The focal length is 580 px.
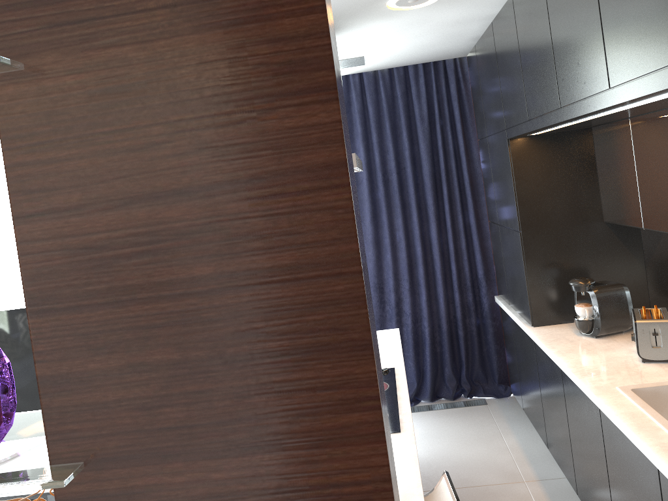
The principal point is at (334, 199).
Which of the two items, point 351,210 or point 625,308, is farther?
point 625,308

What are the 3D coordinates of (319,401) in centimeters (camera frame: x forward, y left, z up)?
(45, 1, -16)

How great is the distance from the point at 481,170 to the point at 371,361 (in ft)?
13.3

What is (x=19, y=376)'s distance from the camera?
330 centimetres

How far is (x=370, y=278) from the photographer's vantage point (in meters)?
4.40

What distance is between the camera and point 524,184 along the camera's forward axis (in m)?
3.33

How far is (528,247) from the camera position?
3.34 metres

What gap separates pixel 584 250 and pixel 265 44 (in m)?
3.27

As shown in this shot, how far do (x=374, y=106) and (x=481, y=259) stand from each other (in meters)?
1.41

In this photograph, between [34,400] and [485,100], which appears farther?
[485,100]

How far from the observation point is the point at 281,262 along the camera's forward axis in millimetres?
448

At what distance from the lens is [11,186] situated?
0.46 metres

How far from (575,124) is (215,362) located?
103 inches

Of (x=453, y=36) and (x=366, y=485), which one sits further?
(x=453, y=36)

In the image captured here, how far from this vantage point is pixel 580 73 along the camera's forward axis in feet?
6.82

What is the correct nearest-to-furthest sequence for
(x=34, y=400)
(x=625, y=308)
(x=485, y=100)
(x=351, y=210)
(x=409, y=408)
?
(x=351, y=210) → (x=409, y=408) → (x=625, y=308) → (x=34, y=400) → (x=485, y=100)

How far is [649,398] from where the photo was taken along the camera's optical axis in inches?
90.8

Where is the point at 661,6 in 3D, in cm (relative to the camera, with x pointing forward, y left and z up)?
(147, -83, 49)

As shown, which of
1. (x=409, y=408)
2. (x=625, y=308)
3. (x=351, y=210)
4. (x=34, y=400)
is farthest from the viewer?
(x=34, y=400)

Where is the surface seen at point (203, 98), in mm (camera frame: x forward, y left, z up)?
(449, 101, 78)

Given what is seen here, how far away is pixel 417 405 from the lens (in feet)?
14.3

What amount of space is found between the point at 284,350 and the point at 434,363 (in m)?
4.18

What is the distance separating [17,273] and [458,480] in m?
3.73
